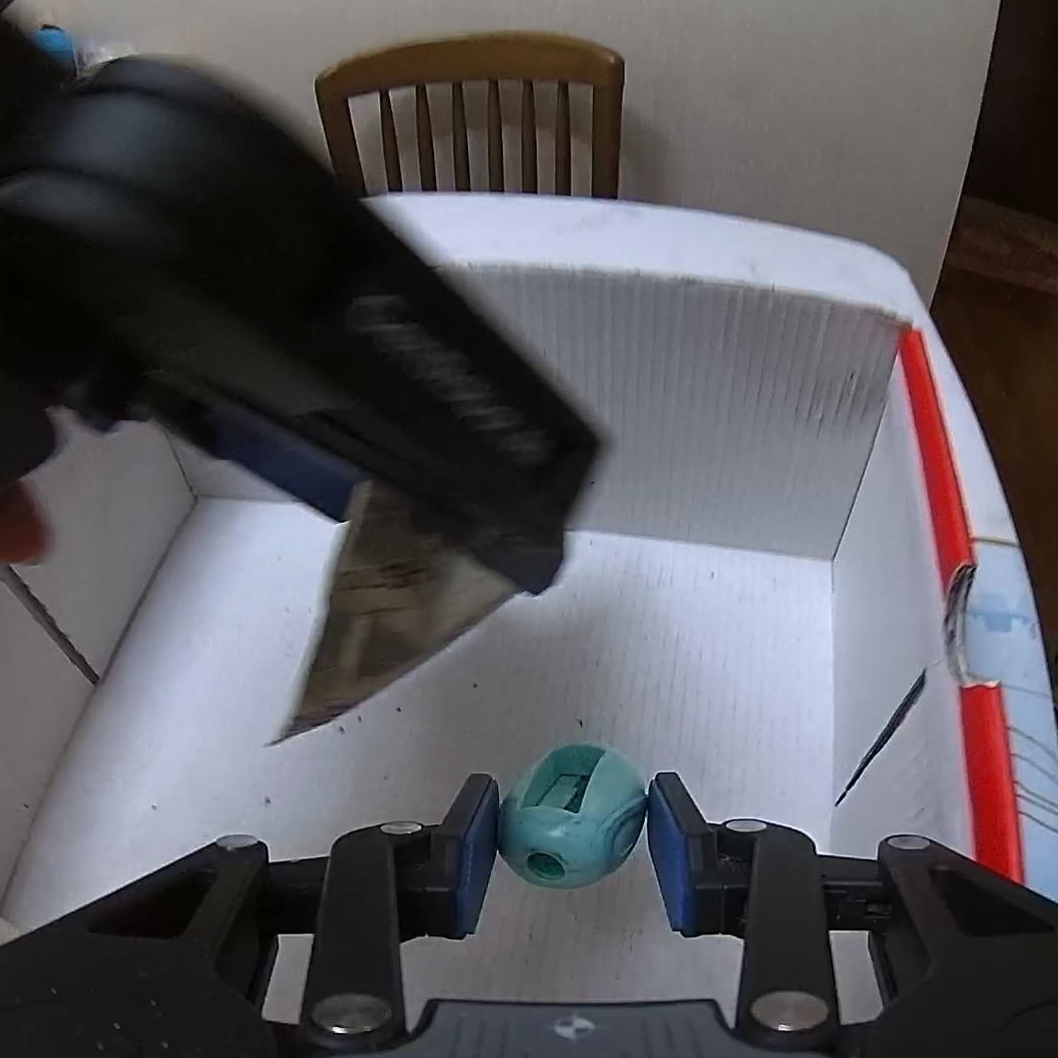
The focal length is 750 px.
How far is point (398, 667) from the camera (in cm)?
17.0
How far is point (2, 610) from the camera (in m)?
0.191
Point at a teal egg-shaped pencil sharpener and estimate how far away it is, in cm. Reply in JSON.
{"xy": [576, 815], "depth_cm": 12.6}
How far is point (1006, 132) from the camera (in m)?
1.894
